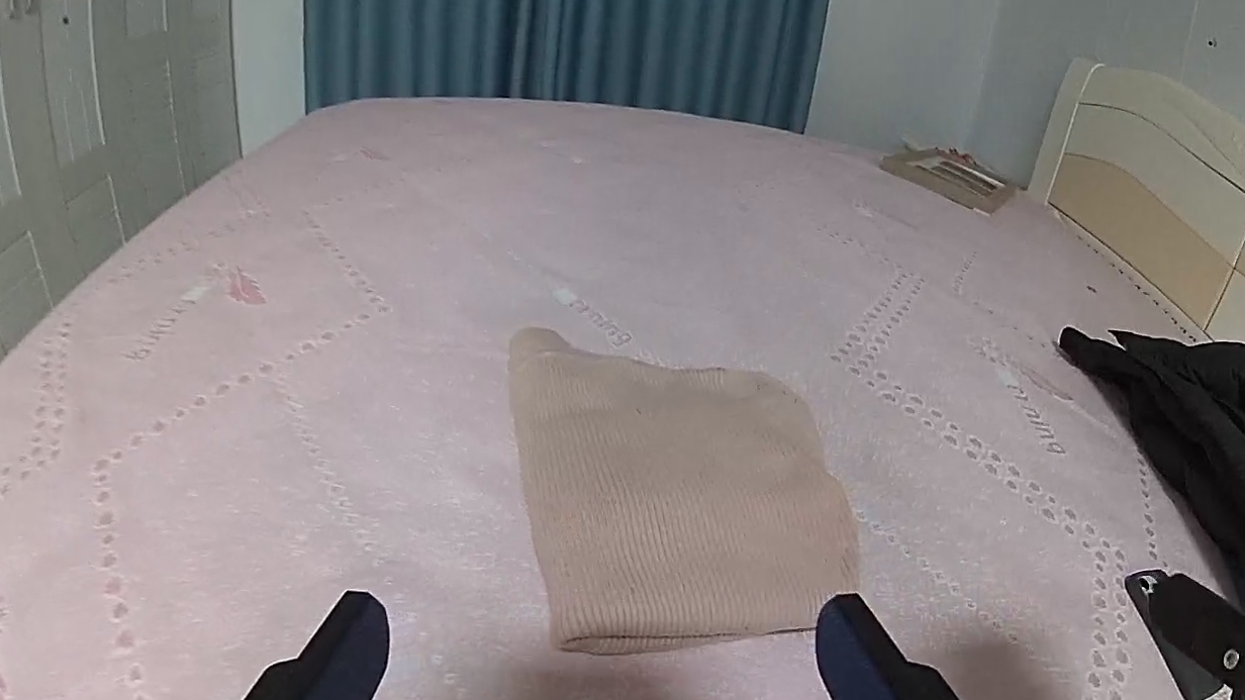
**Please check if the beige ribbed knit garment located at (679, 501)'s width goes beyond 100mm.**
yes

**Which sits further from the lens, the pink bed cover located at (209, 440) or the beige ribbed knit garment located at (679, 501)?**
the pink bed cover

